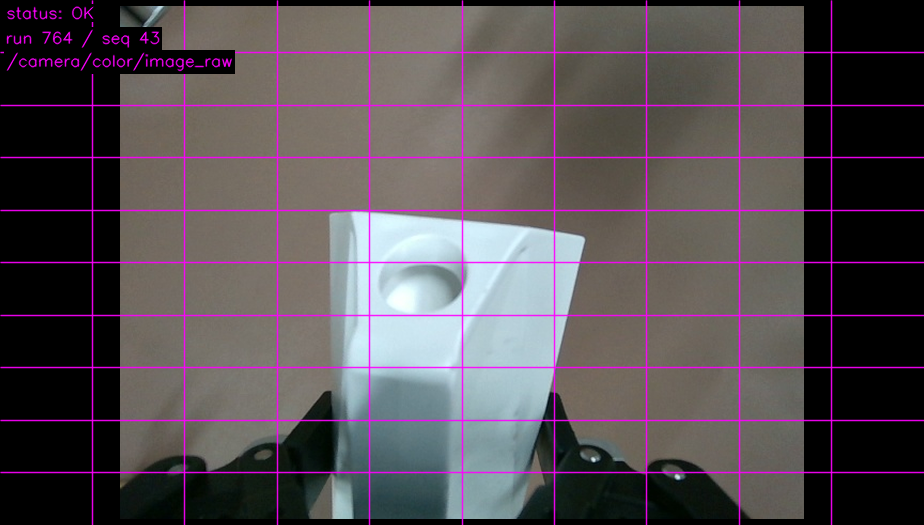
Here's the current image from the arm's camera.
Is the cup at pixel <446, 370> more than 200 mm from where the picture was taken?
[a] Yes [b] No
[b]
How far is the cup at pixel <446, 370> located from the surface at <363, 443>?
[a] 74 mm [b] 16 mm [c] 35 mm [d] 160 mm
[c]
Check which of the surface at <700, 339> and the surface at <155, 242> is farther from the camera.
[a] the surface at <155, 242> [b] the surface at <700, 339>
[b]
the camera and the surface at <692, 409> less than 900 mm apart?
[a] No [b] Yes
[b]
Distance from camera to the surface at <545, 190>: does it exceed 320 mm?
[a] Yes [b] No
[a]
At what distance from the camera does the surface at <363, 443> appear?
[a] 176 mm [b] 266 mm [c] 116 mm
[c]
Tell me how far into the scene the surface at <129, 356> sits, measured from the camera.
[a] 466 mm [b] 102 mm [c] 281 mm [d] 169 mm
[a]
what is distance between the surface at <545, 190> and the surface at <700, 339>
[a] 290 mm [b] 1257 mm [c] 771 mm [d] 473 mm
[a]
